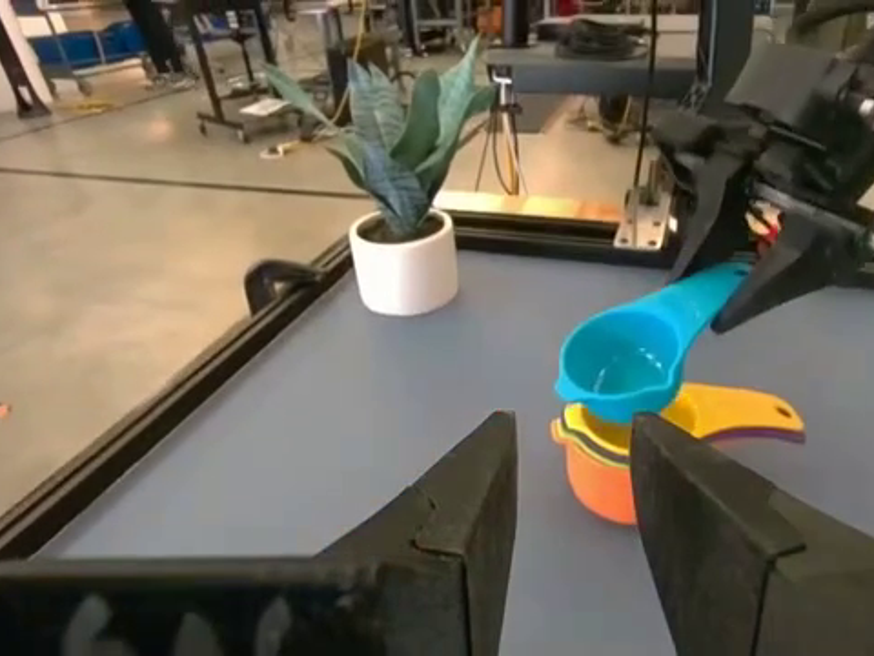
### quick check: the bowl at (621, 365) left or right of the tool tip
right

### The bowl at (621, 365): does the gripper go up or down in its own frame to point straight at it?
down

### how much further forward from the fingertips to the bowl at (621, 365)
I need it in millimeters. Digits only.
205

